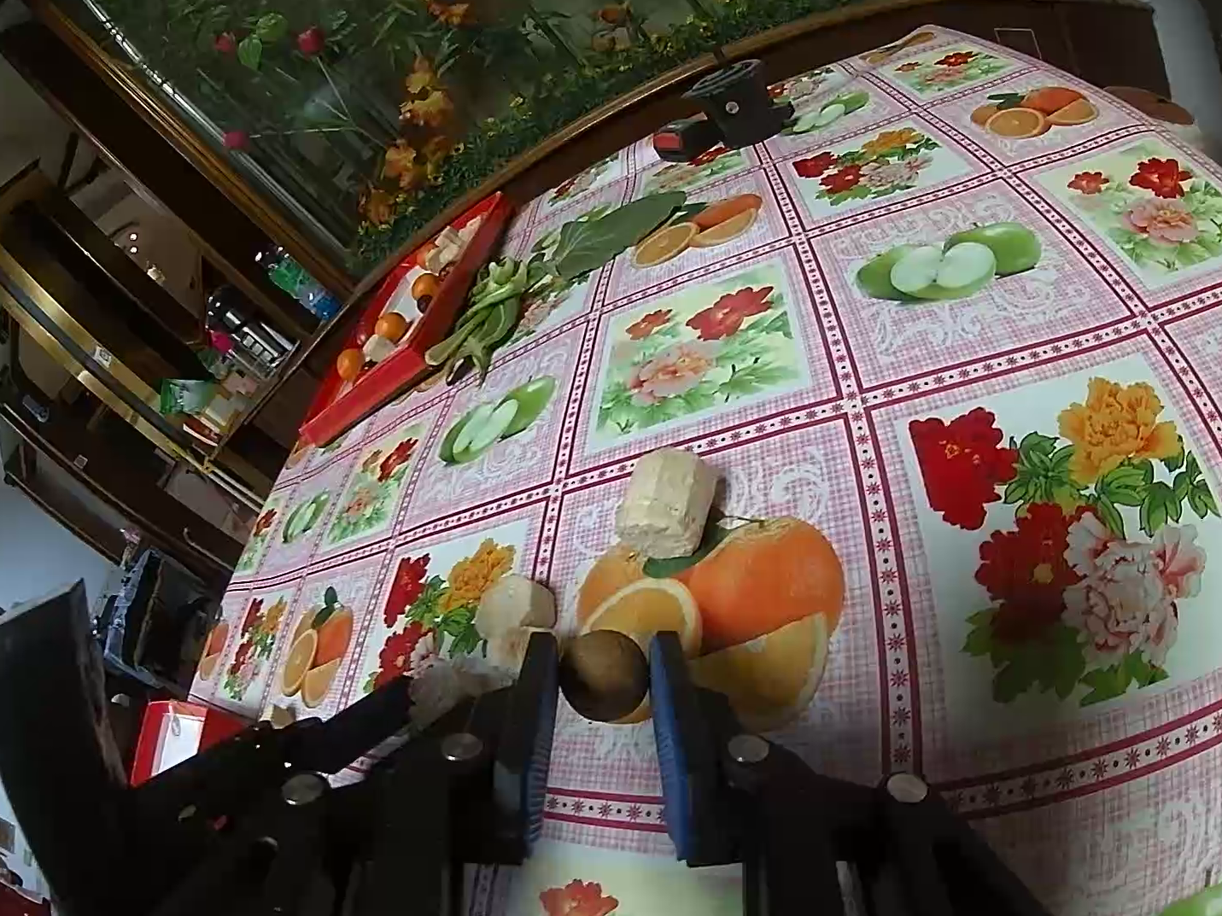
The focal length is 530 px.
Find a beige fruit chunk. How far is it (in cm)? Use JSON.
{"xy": [659, 519], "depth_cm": 14.8}
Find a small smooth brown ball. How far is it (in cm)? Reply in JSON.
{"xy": [603, 669], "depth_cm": 11.4}
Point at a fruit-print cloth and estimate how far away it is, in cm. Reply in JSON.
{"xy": [1039, 473], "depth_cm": 10.4}
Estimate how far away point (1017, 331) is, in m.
0.124
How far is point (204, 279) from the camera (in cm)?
143.5
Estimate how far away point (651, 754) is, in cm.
13.3
